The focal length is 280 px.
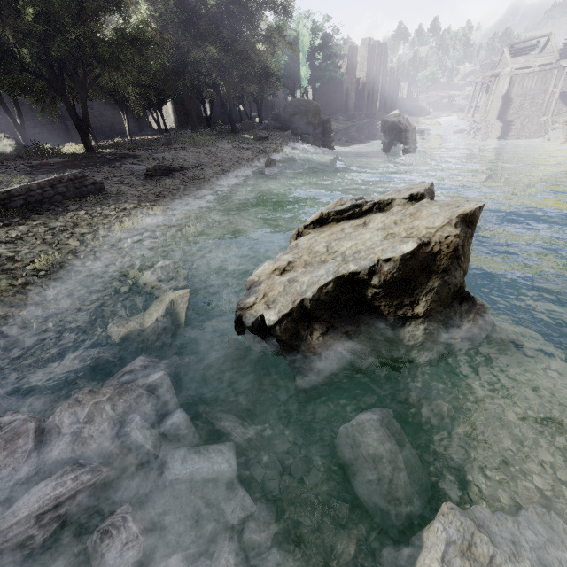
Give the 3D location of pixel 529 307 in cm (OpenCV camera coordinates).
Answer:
(489, 48, 564)

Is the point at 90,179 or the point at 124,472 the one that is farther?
the point at 90,179

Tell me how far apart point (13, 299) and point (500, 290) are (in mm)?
9375

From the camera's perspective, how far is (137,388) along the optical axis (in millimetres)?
3391

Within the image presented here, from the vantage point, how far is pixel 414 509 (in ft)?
9.29

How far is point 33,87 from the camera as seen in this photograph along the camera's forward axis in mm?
16562

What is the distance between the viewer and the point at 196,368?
4477 millimetres

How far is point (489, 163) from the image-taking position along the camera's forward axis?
66.0 feet

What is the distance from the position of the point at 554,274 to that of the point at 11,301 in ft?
34.2

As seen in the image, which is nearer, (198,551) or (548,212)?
(198,551)

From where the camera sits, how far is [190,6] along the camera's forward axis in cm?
1764

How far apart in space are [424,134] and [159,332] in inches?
1126

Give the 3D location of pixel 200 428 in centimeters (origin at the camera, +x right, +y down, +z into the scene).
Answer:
(-104, 182, 356)

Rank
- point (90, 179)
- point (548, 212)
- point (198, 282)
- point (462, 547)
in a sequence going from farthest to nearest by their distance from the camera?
1. point (548, 212)
2. point (90, 179)
3. point (198, 282)
4. point (462, 547)

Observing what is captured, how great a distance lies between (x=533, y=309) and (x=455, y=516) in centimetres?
501

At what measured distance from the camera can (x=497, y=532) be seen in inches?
93.7

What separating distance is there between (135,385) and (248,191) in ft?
30.8

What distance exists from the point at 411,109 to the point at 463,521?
3168 inches

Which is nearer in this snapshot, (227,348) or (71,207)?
(227,348)

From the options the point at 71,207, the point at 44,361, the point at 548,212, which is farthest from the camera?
the point at 548,212

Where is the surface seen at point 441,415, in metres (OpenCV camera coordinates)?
(2.13, 1.78, 3.83)

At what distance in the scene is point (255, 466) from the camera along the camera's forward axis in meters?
3.39

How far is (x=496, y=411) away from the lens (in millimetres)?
3887
